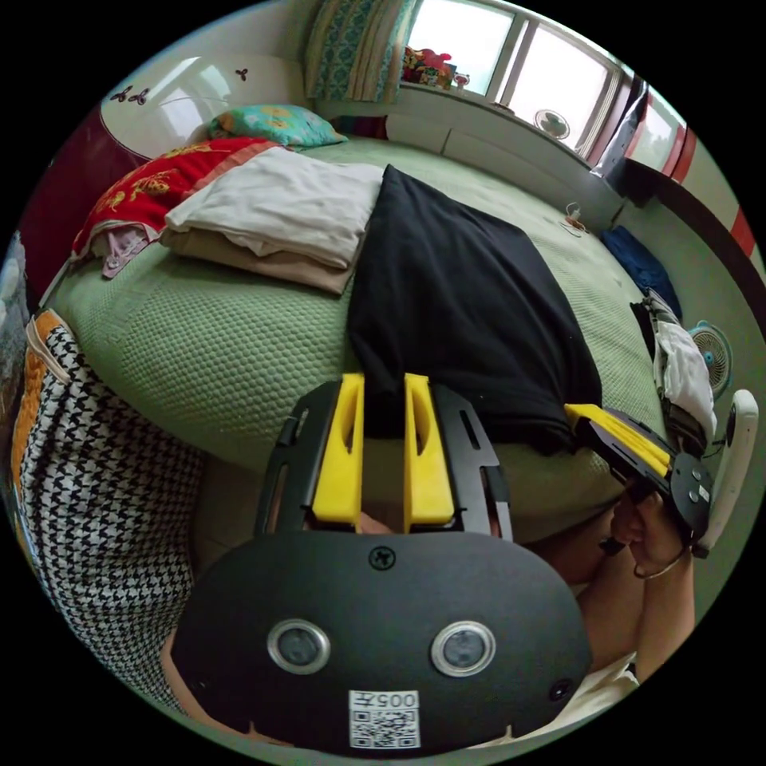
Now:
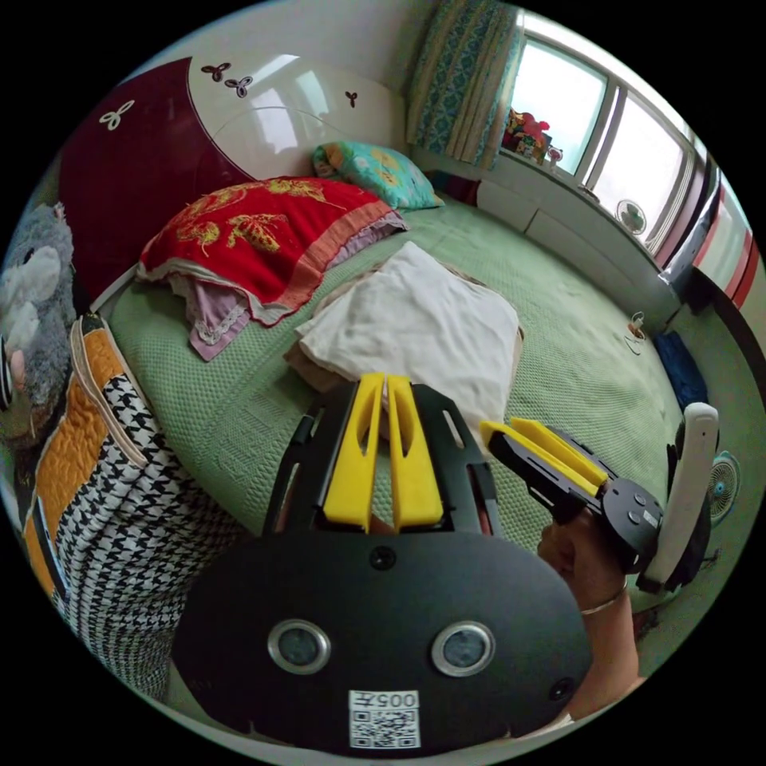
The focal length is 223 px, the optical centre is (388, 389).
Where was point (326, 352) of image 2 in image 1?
[184, 218]
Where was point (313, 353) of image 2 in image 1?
[175, 222]
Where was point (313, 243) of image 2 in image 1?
[200, 180]
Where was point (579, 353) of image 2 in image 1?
[488, 211]
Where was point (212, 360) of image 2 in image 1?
[116, 275]
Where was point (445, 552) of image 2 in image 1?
on the gripper
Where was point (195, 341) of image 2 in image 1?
[106, 270]
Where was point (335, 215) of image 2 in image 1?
[221, 157]
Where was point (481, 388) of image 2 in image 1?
[326, 202]
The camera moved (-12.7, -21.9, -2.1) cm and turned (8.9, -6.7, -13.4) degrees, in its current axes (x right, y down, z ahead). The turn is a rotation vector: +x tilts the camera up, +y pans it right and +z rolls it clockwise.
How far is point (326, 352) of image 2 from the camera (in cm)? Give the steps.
Match in image 1: (184, 218)
Lens distortion: too large to triangulate
Estimated depth: about 26.1 cm
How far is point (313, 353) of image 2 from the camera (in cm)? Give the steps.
Match in image 1: (175, 222)
Lens distortion: too large to triangulate
Estimated depth: about 25.7 cm
